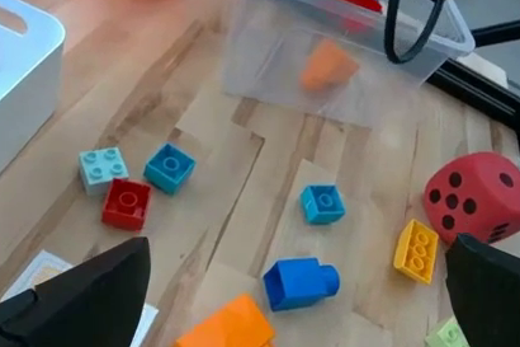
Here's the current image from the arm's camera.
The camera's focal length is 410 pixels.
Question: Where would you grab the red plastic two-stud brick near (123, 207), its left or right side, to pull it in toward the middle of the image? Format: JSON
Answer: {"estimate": "right"}

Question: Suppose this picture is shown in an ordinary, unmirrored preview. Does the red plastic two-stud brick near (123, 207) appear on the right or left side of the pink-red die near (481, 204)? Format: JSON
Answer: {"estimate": "left"}

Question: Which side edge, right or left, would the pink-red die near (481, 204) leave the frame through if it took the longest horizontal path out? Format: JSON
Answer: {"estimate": "left"}

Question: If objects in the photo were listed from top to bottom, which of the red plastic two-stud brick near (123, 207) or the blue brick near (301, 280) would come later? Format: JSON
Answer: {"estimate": "the blue brick"}

